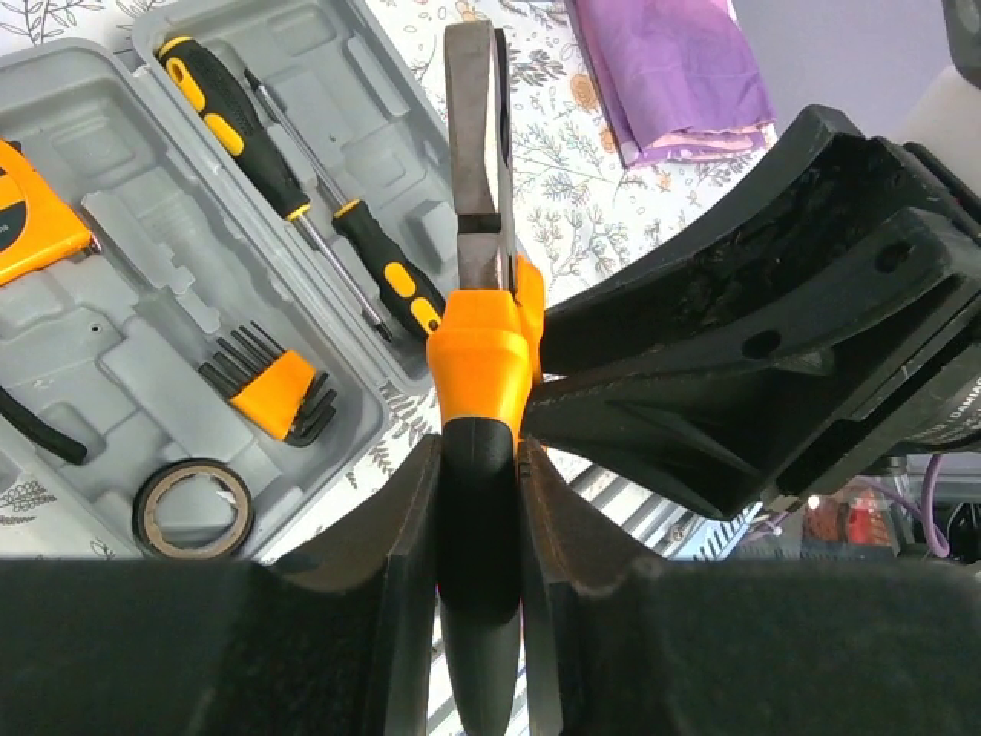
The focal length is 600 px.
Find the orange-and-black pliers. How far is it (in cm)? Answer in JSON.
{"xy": [482, 351], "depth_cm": 12.0}
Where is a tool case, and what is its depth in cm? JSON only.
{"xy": [108, 333], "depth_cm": 22.6}
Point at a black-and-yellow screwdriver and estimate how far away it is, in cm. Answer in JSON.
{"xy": [223, 103], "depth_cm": 25.0}
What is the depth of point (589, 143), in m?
0.436
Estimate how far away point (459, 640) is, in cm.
12.2
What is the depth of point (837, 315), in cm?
13.2
